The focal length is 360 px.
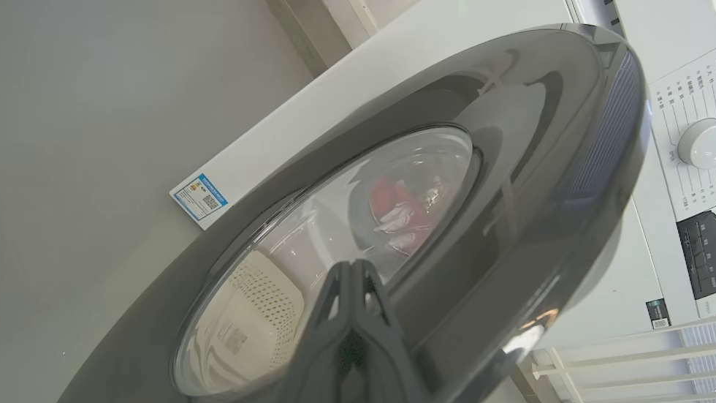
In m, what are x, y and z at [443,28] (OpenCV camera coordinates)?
(0.088, -0.177, 0.362)

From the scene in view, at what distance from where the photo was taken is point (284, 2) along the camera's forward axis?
1.050 meters

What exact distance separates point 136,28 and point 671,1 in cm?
89.9

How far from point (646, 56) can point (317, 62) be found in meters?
0.913

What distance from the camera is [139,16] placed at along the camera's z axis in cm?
76.7

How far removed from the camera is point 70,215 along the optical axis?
53.3 cm

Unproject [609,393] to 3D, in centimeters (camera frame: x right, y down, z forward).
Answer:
(106.0, 80.7, 142.2)

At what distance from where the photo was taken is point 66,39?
2.038 ft

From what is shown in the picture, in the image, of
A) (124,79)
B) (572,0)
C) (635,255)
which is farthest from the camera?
(124,79)

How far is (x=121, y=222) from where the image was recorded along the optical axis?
58.9 centimetres

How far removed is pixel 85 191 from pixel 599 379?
183.0 centimetres

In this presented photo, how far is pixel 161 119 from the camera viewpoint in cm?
71.8

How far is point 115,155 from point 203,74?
1.052ft

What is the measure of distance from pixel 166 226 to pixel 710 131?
0.781 metres

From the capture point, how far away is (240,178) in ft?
1.871

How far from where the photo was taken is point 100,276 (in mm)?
535

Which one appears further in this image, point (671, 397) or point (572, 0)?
point (671, 397)

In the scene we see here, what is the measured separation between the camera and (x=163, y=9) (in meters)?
0.823

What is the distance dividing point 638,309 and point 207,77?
0.958 m

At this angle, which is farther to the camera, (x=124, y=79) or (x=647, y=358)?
(x=647, y=358)

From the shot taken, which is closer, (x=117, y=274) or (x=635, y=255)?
(x=635, y=255)

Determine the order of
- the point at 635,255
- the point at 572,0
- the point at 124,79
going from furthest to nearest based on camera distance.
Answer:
the point at 124,79, the point at 635,255, the point at 572,0

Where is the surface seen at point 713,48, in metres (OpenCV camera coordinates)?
(0.334, -0.144, 0.312)
